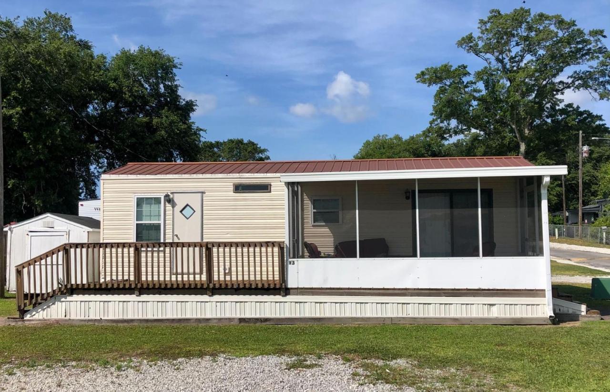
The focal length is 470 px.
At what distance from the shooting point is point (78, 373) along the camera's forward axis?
524 cm

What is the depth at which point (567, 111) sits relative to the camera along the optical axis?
37531mm

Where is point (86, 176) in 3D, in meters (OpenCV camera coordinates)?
(-10.69, -0.96, 23.05)

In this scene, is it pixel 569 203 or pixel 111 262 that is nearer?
pixel 111 262

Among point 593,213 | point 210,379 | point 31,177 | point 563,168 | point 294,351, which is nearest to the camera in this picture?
point 210,379

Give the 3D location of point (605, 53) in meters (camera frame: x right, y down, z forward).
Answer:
(23.37, -11.03, 36.50)

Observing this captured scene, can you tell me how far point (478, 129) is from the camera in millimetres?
39250

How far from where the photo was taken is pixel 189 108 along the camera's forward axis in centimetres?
2595

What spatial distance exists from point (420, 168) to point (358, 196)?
3.93 feet

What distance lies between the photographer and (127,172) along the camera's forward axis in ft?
30.3

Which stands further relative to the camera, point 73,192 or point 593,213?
point 593,213

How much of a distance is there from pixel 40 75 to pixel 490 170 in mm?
17460

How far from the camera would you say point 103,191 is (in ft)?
29.9

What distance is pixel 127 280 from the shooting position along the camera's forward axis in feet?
27.2

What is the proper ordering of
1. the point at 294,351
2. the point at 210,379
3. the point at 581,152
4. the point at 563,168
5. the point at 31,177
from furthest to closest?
the point at 581,152
the point at 31,177
the point at 563,168
the point at 294,351
the point at 210,379

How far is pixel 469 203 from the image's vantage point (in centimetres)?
790

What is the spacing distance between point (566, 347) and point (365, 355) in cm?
259

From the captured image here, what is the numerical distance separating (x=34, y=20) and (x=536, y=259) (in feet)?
90.3

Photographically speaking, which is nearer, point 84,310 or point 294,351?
point 294,351

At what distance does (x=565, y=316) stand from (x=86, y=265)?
26.7 feet

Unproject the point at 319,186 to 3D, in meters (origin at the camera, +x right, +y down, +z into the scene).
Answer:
(0.27, -0.18, 8.69)

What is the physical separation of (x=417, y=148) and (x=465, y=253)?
139 ft

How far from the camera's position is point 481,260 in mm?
7582
